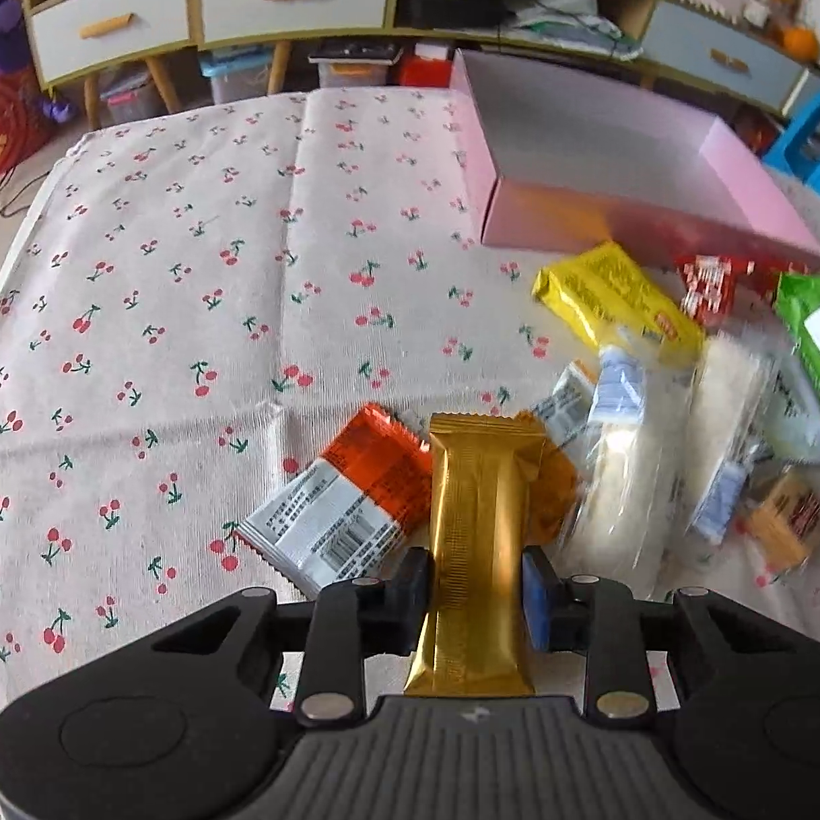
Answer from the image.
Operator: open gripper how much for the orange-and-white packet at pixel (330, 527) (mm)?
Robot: 43
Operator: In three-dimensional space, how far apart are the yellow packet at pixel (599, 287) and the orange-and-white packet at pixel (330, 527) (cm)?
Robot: 16.3
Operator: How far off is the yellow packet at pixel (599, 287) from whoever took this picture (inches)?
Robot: 9.0
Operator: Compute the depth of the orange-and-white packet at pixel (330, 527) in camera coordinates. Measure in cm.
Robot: 16.7
